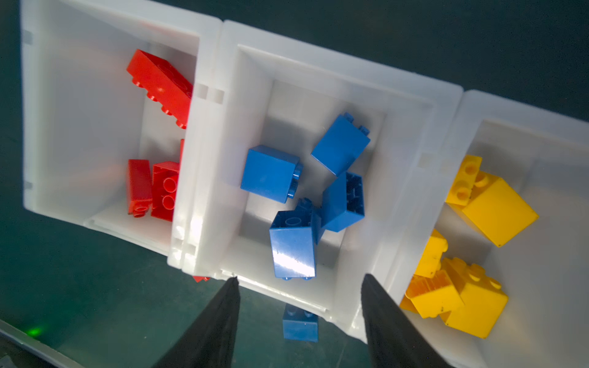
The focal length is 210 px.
How far away along the pointing direction is the blue plastic brick @ (340,147) from the gripper fingertips?
1. 17.9 cm
2. 9.0 cm
3. 35.7 cm
4. 4.5 cm
Answer:
2
Given the gripper's current pointing direction, how far ahead of the fingertips is the small blue brick @ (299,321)?
1. 2.3 cm
2. 4.9 cm
Answer:
2
Should the end effector go left or right so it's aligned with the small red plastic brick @ (140,198)?
1. right
2. left
Answer:
2
